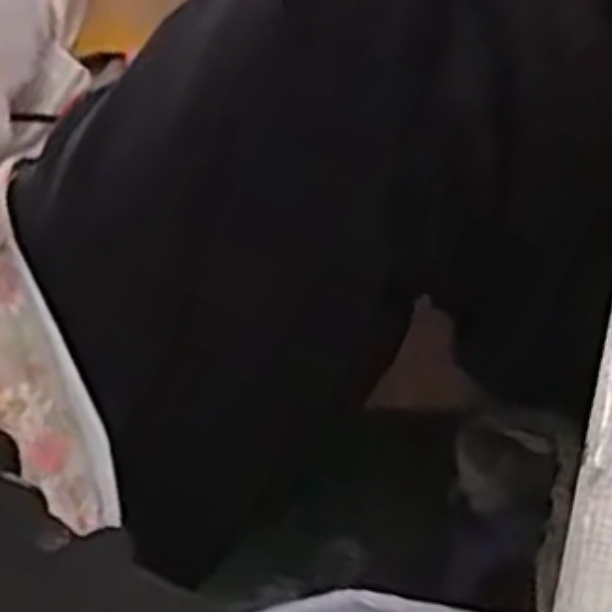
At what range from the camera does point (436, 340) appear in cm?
65.2

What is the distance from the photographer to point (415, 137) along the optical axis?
41.0 cm

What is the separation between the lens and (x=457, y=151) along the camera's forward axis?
1.340ft

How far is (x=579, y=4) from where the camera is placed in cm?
41.9

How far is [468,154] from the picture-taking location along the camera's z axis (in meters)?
0.408

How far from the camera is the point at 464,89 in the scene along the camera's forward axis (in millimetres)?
395

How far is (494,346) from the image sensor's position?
45.1 cm

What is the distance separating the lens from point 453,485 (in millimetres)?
770

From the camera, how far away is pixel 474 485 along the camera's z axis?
0.765 metres
